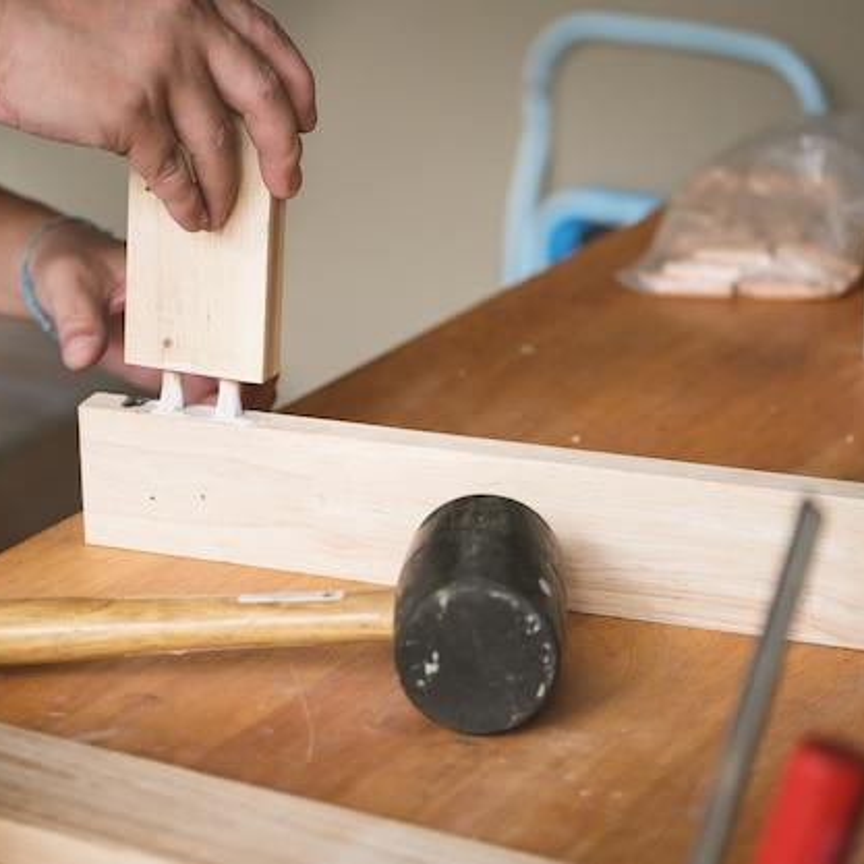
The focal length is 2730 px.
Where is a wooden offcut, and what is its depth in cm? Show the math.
Pixel: (206, 284)
Endpoints: (197, 373), (239, 135)
Apparent size = sqrt((239 - 197)**2 + (373 - 135)**2) = 242 px
Physical size ~ 10.9 cm
Distance = focal length * physical size / apparent size = 2730 * 10.9 / 242 = 123.0 cm
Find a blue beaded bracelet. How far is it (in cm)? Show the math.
Pixel: (30, 280)
Endpoints: (36, 324), (46, 220)
Apparent size = sqrt((46 - 36)**2 + (324 - 220)**2) = 104 px
Physical size ~ 5.4 cm
Distance = focal length * physical size / apparent size = 2730 * 5.4 / 104 = 141.8 cm
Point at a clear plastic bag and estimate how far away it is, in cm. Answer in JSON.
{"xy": [778, 214], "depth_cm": 164.5}
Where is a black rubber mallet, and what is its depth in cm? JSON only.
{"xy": [434, 620], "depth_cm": 106.2}
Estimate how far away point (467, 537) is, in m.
1.092
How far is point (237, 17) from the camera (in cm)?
118.7
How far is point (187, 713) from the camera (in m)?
1.106
